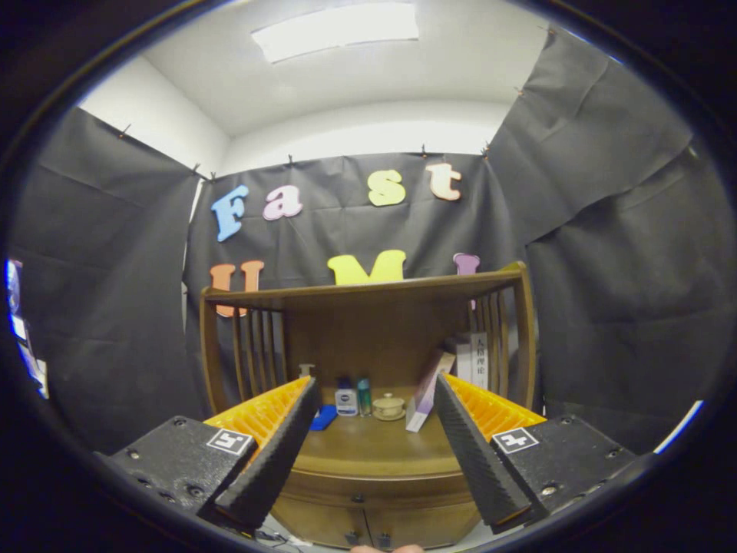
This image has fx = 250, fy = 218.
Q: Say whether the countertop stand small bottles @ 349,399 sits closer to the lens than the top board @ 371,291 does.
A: Nope.
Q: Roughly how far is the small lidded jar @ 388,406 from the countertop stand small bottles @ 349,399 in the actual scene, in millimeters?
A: Estimated: 120 millimeters.
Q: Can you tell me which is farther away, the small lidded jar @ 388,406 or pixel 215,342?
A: The small lidded jar @ 388,406 is farther.
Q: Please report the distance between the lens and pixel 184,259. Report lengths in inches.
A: Around 42.7 inches.
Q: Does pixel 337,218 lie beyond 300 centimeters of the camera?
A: Nope.
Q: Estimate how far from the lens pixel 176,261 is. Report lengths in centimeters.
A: Looks like 99.1 centimeters.
